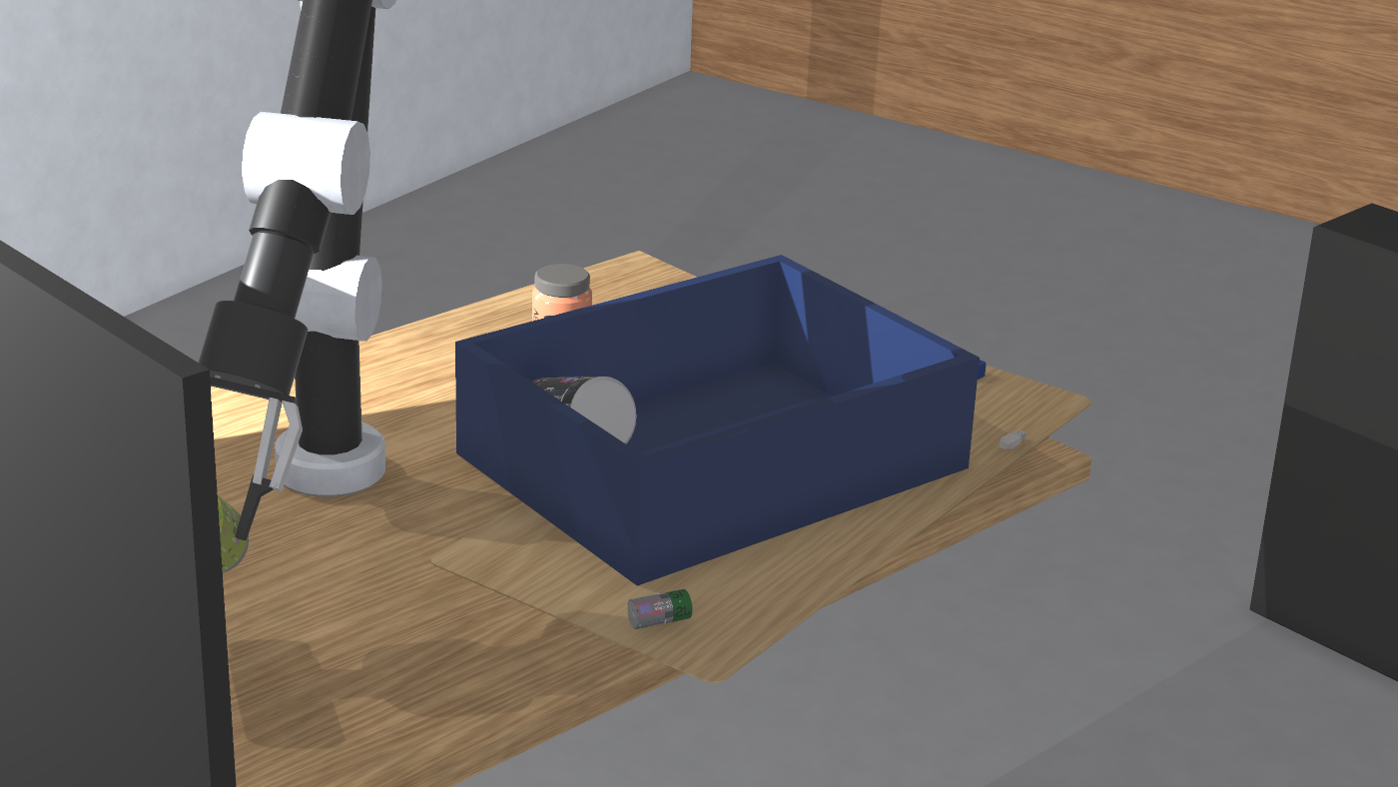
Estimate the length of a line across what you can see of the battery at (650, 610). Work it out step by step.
Actual size ~ 5.6 cm
Opposite edges: (628, 615), (691, 602)
Apparent size = sqrt((691 - 628)**2 + (615 - 602)**2) = 64 px
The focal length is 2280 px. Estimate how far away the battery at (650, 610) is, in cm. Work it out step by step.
Distance from the camera = focal length * actual size / apparent size = 2280 * 5.6 / 64 = 199.5 cm
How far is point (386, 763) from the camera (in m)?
1.756
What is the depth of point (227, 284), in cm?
483.0
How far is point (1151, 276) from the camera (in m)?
5.055
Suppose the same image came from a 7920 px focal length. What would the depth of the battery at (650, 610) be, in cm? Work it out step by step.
Distance from the camera = focal length * actual size / apparent size = 7920 * 5.6 / 64 = 693.0 cm
